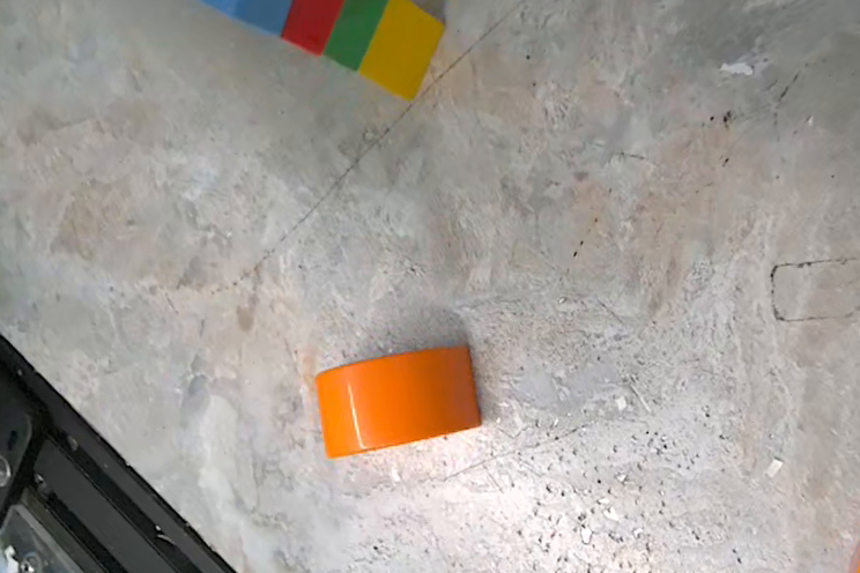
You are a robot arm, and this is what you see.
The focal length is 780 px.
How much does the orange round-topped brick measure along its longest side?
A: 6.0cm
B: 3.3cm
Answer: A
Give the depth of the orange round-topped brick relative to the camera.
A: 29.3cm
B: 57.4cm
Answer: A
